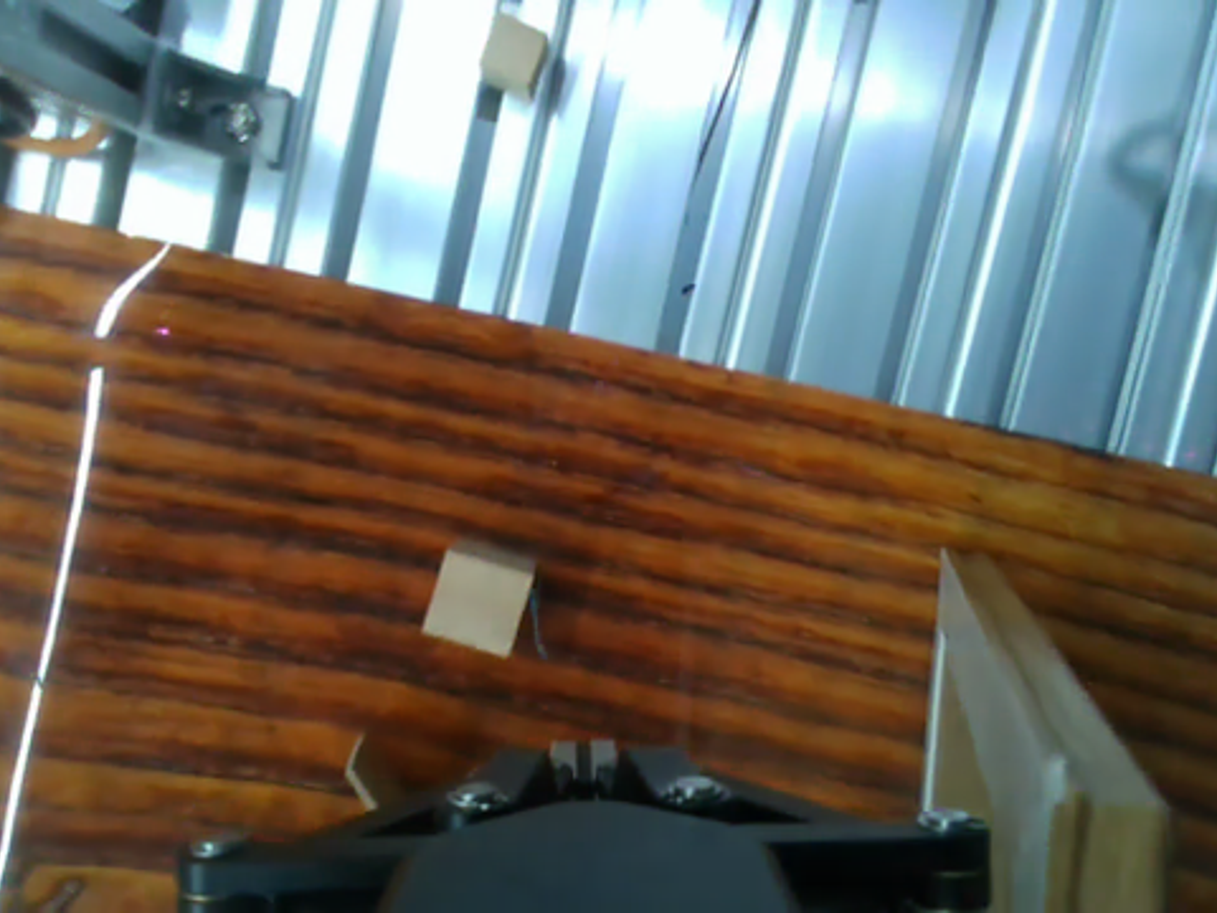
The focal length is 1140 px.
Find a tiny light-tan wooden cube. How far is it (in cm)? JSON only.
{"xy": [482, 587], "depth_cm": 37.8}
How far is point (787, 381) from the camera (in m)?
0.408
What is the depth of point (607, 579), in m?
0.410
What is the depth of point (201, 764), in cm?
41.3
